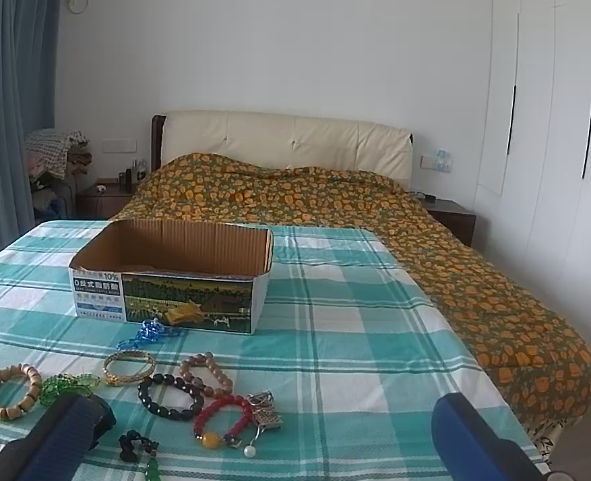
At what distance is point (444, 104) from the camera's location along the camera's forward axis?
279.3 centimetres

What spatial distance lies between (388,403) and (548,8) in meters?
2.690

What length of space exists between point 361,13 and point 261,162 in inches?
50.67

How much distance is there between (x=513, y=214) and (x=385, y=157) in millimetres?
961

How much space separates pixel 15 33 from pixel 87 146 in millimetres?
1008

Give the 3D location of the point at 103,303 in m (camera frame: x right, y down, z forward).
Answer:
(-0.275, 0.089, 0.545)

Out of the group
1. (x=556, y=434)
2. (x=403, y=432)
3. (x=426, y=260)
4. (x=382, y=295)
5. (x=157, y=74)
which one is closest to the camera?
(x=403, y=432)

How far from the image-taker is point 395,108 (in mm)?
2772

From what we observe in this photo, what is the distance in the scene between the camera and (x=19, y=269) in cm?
67.9

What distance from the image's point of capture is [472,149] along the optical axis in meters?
2.918

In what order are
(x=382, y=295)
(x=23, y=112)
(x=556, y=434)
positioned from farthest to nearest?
1. (x=23, y=112)
2. (x=556, y=434)
3. (x=382, y=295)

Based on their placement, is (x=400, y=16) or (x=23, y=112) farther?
(x=400, y=16)

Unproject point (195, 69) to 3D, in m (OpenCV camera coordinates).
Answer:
(-0.651, -1.161, 2.562)

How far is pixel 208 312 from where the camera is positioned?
1.799ft

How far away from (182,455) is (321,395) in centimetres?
17.5

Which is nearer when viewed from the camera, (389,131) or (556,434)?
(556,434)

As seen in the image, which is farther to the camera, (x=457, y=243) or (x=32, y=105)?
(x=32, y=105)

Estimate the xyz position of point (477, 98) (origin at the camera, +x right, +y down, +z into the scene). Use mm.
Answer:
(1387, -1087, 2799)

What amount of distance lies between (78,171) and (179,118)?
30.72 inches

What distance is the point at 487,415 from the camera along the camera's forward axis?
417mm

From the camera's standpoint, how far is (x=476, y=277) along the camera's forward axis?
1.552 m

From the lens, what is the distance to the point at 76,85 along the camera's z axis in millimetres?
2494

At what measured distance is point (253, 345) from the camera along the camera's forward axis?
536 millimetres
